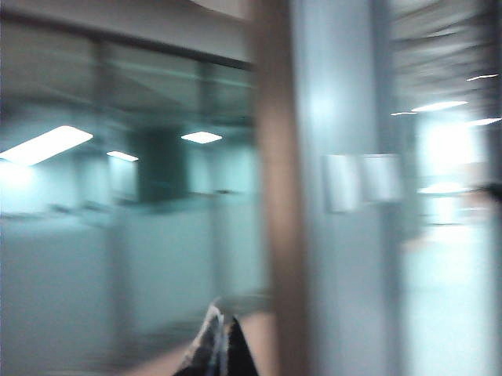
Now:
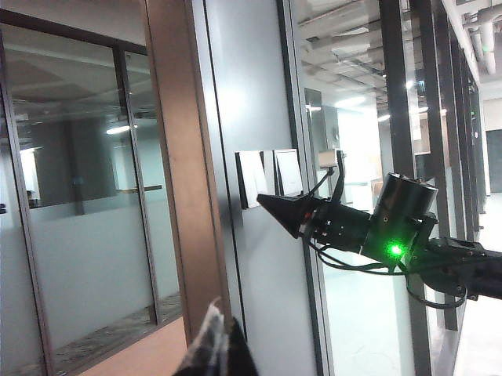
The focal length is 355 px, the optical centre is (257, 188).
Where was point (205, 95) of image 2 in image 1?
[299, 101]
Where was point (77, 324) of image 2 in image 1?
[153, 316]
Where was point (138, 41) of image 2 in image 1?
[223, 54]
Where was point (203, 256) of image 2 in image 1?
[289, 257]
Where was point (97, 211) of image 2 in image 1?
[176, 212]
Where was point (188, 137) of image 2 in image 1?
[280, 141]
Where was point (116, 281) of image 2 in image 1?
[189, 279]
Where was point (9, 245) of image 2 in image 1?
[101, 238]
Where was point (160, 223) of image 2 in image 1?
[231, 227]
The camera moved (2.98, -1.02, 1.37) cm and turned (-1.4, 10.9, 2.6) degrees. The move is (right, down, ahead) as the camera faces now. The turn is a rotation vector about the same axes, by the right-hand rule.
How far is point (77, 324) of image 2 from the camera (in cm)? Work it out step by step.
In image 1: (153, 316)
Lens distortion: small
With the camera's turn undone = (153, 316) rotated by (1.4, -10.9, -2.6) degrees = (82, 322)
Shift in x = 82 − 77 = 5 px, too small to triangulate
Estimated depth ≈ 288.3 cm
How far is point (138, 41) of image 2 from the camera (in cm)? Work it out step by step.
In image 1: (223, 54)
Lens distortion: small
With the camera's turn undone = (223, 54) rotated by (1.4, -10.9, -2.6) degrees = (145, 42)
Shift in x = 145 − 138 = 7 px, too small to triangulate
Estimated depth ≈ 325.4 cm
